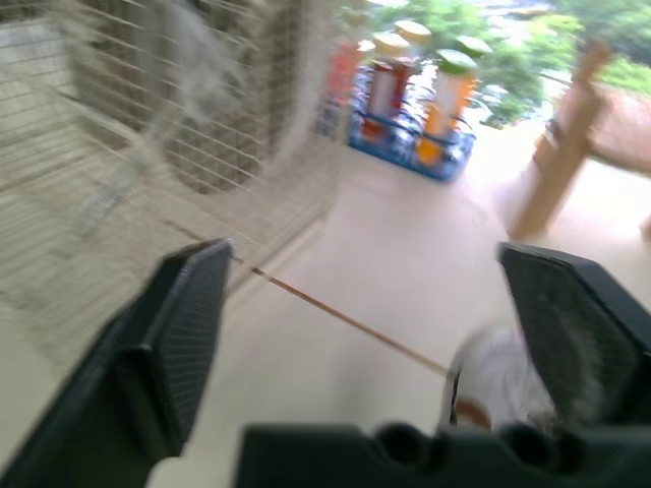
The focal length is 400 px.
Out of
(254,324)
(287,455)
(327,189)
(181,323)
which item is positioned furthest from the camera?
(327,189)

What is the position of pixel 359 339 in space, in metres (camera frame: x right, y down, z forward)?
(0.019, 0.056, 0.238)

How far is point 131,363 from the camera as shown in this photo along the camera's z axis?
2.39 inches

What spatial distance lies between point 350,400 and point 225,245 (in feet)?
0.461

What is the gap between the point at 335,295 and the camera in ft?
0.860

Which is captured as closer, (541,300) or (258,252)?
(541,300)

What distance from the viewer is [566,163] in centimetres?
32.0

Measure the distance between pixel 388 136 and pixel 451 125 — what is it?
6.7 centimetres

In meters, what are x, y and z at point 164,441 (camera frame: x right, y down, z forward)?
(-0.028, 0.034, 0.069)

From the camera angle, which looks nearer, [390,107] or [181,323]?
[181,323]

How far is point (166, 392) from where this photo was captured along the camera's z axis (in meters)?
0.065

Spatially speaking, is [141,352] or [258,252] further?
[258,252]

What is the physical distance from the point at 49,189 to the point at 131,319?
32.1 cm

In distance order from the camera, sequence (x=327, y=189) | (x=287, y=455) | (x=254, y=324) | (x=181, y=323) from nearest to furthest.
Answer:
(x=287, y=455) < (x=181, y=323) < (x=254, y=324) < (x=327, y=189)

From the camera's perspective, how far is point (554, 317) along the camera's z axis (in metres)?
0.078

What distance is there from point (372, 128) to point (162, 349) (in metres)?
0.394

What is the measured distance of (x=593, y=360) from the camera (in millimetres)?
67

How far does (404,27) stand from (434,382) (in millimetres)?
339

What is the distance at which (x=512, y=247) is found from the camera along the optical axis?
0.097m

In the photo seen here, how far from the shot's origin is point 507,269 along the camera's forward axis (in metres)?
0.098

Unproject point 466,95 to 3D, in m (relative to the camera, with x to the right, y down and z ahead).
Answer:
(0.141, -0.152, 0.402)

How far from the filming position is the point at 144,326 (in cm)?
6.3

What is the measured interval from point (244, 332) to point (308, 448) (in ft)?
0.649
